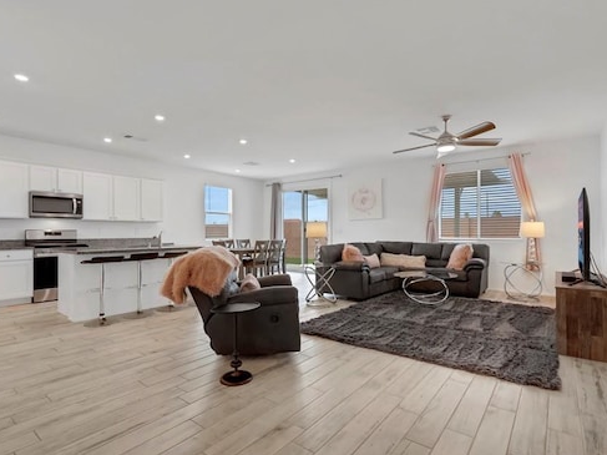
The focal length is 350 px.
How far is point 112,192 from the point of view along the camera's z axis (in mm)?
6744

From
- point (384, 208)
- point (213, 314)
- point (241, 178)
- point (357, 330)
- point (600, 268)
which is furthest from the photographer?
point (241, 178)

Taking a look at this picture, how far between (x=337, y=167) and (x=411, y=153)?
80.3 inches

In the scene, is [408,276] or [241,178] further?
[241,178]

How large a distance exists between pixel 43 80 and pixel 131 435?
3.52 metres

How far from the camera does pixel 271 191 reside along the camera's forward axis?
10.1m

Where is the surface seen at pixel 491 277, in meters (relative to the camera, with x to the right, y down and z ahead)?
(3.61, 0.95, 6.72)

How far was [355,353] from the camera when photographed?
329cm

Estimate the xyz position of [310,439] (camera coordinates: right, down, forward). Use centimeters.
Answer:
(4, 117, 194)

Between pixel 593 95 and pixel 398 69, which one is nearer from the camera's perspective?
pixel 398 69

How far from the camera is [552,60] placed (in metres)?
3.18

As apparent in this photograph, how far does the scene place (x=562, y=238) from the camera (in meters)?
6.01

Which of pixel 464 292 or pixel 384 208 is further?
pixel 384 208

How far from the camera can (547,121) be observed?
497 cm

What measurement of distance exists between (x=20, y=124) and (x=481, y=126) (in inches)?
243

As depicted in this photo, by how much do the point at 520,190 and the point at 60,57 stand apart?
6.91m

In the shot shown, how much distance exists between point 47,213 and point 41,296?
53.2 inches

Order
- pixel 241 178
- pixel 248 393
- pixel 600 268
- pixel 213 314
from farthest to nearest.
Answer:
pixel 241 178
pixel 600 268
pixel 213 314
pixel 248 393

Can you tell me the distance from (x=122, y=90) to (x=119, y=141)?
7.80 ft

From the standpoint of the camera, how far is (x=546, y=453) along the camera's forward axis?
1.81m

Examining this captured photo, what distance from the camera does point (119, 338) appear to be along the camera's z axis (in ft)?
12.5

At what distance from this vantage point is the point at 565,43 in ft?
9.45

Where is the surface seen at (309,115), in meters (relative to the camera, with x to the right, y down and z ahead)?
(0.09, -1.51, 4.68)
